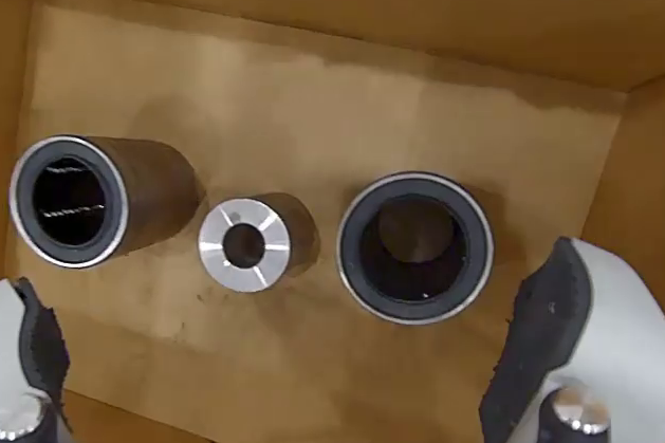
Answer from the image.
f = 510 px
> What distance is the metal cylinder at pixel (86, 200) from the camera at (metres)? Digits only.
0.217
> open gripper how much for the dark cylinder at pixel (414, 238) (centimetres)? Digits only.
5.1
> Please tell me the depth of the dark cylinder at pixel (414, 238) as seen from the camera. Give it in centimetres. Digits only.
22.3
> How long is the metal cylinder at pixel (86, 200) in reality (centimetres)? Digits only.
7.9
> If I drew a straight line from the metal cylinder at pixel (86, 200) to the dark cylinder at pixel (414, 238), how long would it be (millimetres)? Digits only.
144
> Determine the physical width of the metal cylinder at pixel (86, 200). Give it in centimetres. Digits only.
4.6
